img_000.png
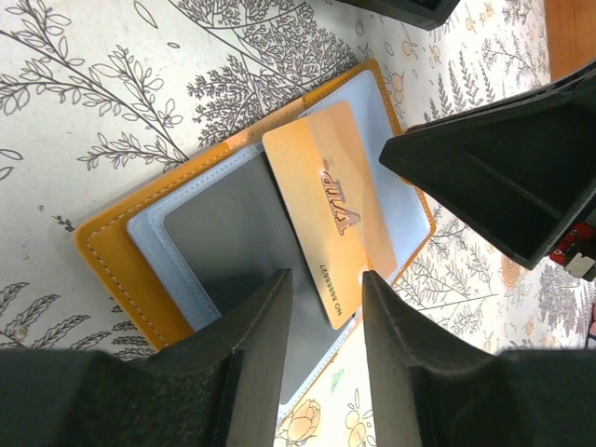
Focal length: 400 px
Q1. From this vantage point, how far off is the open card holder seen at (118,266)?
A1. 5 inches.

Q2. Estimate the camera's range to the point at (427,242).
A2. 9 inches.

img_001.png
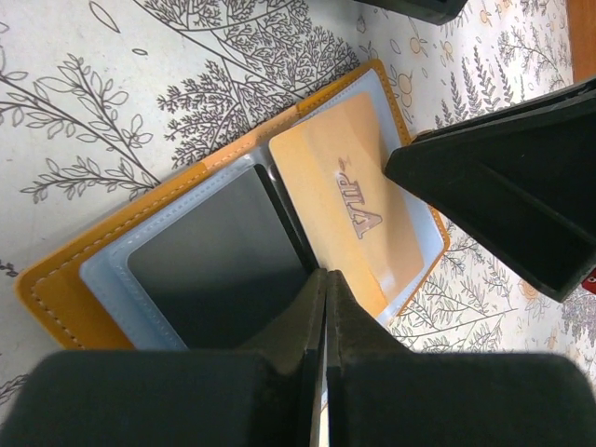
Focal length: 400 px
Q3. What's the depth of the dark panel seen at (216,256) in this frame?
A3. 5 inches.

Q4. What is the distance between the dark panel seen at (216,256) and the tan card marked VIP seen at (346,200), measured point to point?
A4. 2 inches.

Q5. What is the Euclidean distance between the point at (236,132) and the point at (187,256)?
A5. 2 inches.

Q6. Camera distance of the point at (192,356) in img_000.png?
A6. 3 inches.

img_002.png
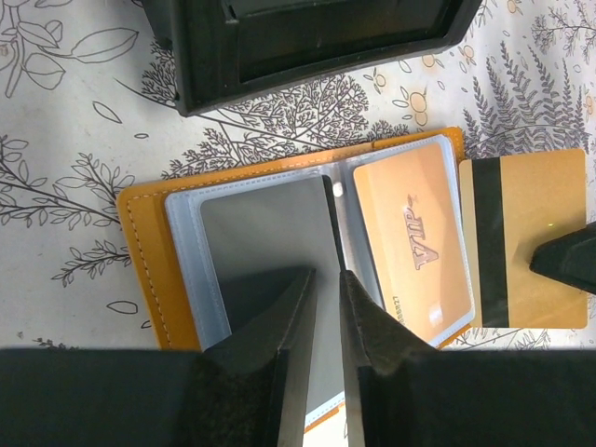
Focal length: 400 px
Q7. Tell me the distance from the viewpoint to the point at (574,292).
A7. 7 inches.

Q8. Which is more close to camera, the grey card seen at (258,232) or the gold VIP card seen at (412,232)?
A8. The grey card.

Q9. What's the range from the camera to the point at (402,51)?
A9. 6 inches.

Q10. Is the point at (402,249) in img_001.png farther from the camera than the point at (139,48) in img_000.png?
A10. Yes.

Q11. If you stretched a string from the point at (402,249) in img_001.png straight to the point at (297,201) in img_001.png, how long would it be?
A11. 3 inches.

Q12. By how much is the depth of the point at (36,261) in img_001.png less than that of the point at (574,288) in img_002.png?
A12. 3 inches.

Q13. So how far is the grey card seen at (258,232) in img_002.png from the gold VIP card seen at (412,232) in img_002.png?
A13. 3 inches.

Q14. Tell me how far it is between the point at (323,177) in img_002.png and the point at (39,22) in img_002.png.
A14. 4 inches.

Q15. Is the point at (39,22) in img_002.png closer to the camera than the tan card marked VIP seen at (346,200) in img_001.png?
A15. Yes.

